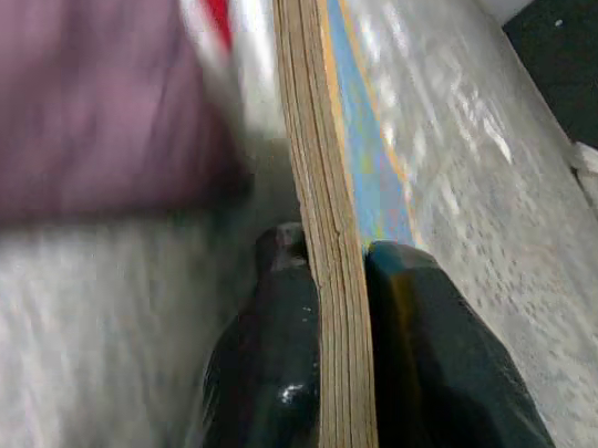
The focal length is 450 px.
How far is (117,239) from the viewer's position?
0.13m

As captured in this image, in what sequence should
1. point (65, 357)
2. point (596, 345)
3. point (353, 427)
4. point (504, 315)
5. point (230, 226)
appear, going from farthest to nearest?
point (596, 345) → point (504, 315) → point (230, 226) → point (65, 357) → point (353, 427)

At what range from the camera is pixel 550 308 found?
0.36 metres

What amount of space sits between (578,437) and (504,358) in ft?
0.95

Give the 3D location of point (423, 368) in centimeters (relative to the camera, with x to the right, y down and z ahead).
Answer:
(1.6, 1.9, 5.9)

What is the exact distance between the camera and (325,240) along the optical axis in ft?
0.24

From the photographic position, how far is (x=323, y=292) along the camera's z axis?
0.234 ft

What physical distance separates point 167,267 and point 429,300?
3.48 inches

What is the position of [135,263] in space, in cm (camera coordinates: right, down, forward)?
(-4.6, 1.1, 12.7)

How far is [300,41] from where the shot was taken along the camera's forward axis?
7.9 centimetres

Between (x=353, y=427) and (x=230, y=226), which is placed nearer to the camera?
(x=353, y=427)

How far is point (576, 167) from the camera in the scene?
32.15 inches

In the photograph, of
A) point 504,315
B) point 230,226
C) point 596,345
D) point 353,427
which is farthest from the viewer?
point 596,345

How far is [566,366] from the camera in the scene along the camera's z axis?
1.048 feet

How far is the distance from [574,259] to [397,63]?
29.5 centimetres

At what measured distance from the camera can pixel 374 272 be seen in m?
0.07

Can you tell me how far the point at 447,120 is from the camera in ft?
1.39

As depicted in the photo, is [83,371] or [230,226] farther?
[230,226]

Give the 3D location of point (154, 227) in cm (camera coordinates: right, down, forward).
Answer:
(-4.3, 0.1, 13.6)

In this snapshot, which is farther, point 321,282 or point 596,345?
point 596,345

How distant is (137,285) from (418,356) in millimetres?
88

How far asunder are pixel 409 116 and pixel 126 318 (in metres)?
0.30

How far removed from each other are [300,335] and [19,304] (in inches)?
3.03
